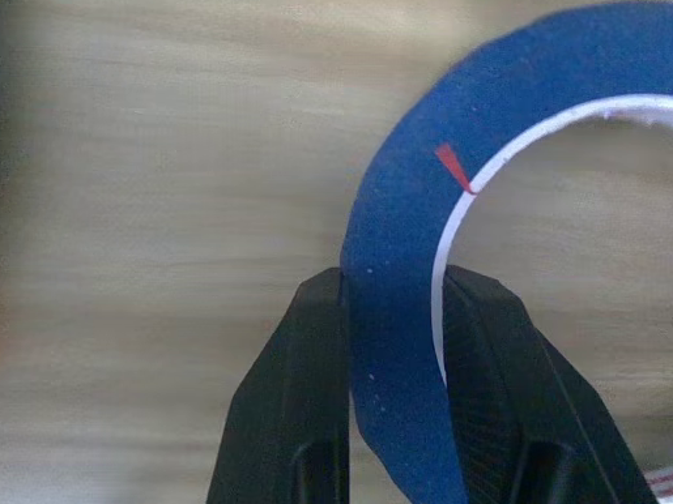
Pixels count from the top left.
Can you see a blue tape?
Yes.
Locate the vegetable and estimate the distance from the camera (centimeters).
Not visible.
